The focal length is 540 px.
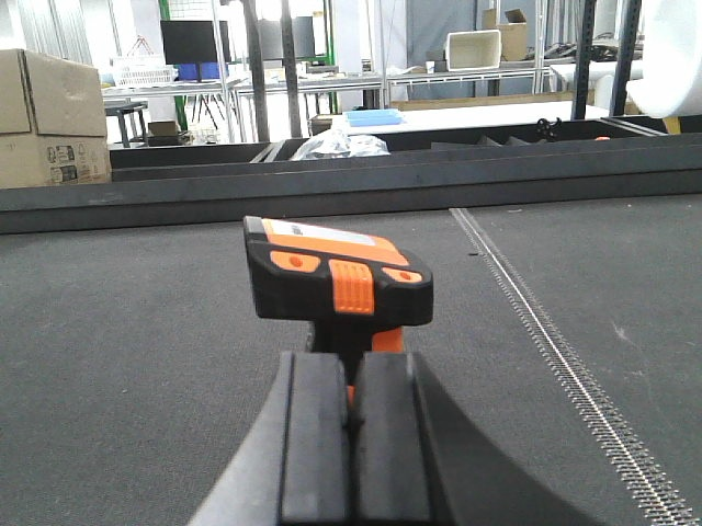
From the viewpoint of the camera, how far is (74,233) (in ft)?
2.914

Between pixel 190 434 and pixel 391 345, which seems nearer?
pixel 391 345

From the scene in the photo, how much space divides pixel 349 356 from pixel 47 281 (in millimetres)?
575

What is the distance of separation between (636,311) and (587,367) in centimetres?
12.5

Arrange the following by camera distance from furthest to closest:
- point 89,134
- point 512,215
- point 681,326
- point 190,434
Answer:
1. point 89,134
2. point 512,215
3. point 681,326
4. point 190,434

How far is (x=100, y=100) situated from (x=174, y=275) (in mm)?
584

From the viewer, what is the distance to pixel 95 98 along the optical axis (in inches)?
42.48

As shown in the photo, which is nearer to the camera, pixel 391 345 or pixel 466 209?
pixel 391 345

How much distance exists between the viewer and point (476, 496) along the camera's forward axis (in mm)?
73

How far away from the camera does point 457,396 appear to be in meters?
0.433

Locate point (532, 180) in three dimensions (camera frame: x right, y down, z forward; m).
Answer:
(0.294, -0.108, 0.883)

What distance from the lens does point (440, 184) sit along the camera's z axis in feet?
2.900

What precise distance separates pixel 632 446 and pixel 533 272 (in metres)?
0.292

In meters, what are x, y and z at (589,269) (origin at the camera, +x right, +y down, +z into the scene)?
(0.280, 0.026, 0.642)

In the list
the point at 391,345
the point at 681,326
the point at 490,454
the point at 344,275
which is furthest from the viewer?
the point at 681,326

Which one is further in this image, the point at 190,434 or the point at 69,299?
the point at 69,299

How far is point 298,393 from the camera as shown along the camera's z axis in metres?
0.100

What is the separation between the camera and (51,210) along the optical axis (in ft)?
2.922

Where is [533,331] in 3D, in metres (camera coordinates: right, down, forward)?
(0.173, 0.081, 0.518)

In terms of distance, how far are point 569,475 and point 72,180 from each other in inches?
37.14

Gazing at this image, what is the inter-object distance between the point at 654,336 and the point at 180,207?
69.8cm

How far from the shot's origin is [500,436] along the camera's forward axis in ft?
1.272

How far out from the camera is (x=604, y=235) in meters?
0.741
